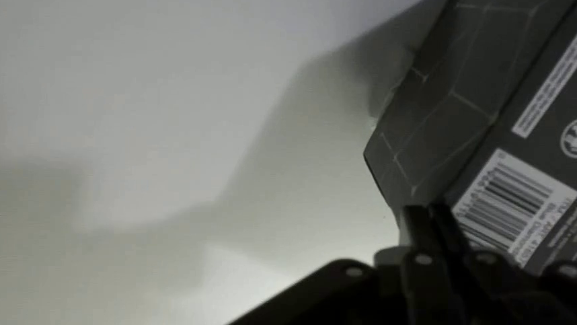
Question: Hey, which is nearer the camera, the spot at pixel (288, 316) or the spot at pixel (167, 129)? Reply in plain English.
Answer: In this photo, of the spot at pixel (288, 316) and the spot at pixel (167, 129), the one closer to the camera is the spot at pixel (288, 316).

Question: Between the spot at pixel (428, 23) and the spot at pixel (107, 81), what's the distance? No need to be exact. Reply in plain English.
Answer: The actual distance between the spot at pixel (428, 23) and the spot at pixel (107, 81) is close to 178 millimeters.

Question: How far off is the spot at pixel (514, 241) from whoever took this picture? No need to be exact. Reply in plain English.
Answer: Along the camera's viewing axis, the spot at pixel (514, 241) is 161 millimeters out.

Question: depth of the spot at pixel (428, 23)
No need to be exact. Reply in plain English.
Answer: The camera sees the spot at pixel (428, 23) at a depth of 269 millimeters.

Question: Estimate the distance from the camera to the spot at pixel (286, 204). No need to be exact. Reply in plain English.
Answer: The range from the camera to the spot at pixel (286, 204) is 326 millimeters.

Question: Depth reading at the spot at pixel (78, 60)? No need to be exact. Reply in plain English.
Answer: From the lens, the spot at pixel (78, 60) is about 275 millimeters away.

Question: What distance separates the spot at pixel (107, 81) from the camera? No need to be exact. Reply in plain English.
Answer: The spot at pixel (107, 81) sits 282 millimeters from the camera.

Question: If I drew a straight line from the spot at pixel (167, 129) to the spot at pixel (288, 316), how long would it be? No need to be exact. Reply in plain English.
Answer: distance from the spot at pixel (167, 129) to the spot at pixel (288, 316) is roughly 214 millimeters

